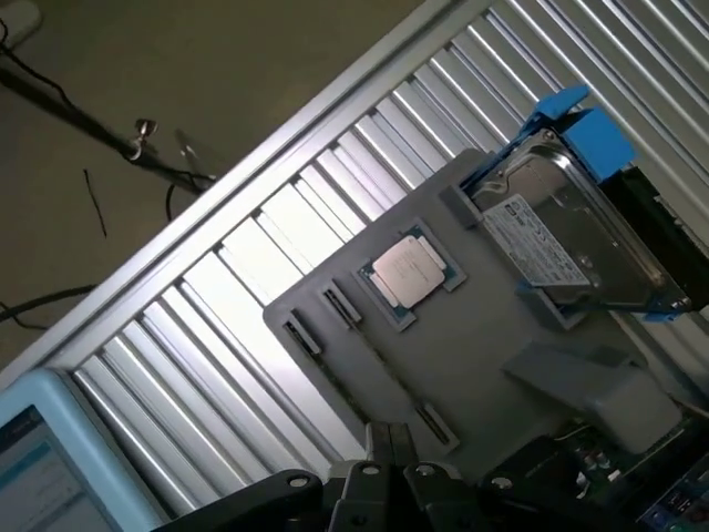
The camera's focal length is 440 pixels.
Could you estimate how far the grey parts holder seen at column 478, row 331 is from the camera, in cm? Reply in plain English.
It's roughly 32.5 cm from the lens.

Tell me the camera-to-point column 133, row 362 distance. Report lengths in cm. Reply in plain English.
Looks like 33.0 cm.

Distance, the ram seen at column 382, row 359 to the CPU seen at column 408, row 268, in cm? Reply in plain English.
Approximately 7.0 cm.

